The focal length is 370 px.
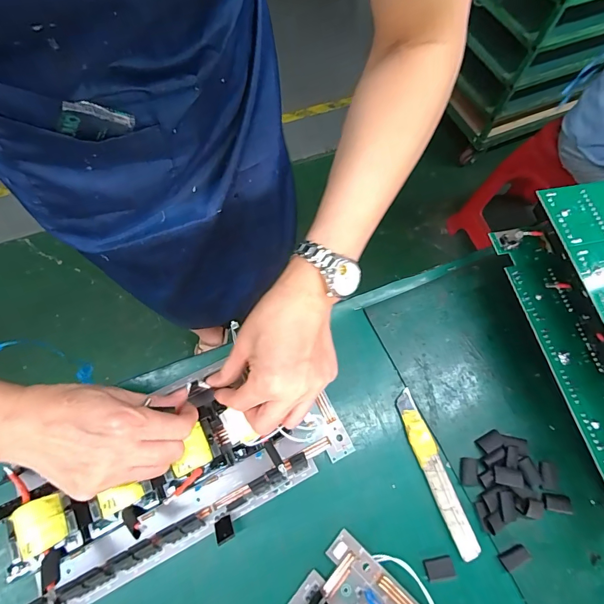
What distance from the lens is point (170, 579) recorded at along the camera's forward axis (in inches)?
12.60

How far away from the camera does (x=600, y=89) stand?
30.81 inches

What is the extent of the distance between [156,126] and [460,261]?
36.8 cm

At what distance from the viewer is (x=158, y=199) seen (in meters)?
0.497

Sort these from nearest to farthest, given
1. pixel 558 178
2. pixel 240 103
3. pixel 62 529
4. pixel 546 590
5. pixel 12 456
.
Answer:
pixel 12 456 < pixel 62 529 < pixel 546 590 < pixel 240 103 < pixel 558 178

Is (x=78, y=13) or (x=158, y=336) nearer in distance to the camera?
(x=78, y=13)

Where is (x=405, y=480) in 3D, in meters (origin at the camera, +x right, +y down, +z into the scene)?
(0.099, 0.172, 0.359)

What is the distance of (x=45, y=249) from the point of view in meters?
1.309

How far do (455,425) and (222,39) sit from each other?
429 mm

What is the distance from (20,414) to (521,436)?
435mm

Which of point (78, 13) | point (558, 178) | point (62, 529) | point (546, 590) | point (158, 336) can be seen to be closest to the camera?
point (78, 13)

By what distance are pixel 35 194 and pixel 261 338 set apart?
34.2 cm

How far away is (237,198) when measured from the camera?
569 mm

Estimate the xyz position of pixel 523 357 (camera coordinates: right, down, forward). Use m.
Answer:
(0.247, 0.061, 0.416)

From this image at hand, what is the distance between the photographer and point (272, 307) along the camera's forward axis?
11.29 inches

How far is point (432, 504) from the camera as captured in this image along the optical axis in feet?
1.151

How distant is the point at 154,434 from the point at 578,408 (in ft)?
1.193

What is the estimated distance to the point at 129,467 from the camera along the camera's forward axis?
262mm

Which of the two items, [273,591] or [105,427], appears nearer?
[105,427]

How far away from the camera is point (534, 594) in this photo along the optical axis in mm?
327

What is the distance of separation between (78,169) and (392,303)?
0.375m

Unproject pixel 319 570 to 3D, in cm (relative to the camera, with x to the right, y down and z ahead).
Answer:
(1.5, 23.3, 32.4)

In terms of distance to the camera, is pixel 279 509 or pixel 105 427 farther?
pixel 279 509
